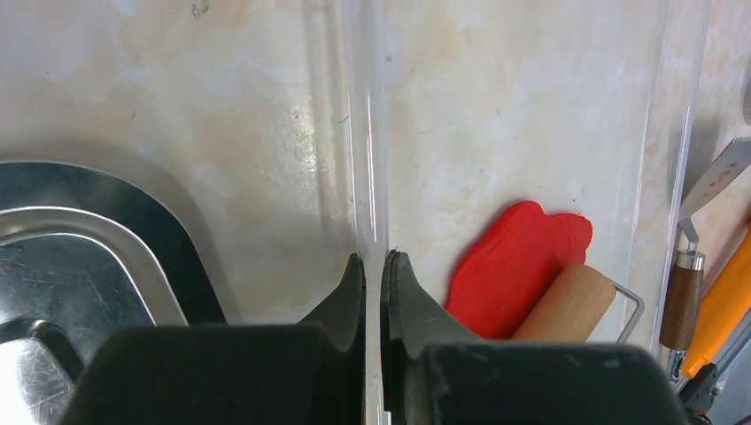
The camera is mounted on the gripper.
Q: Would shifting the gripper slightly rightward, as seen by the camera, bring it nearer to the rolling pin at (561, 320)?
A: Yes.
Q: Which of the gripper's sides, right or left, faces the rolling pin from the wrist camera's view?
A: Right.
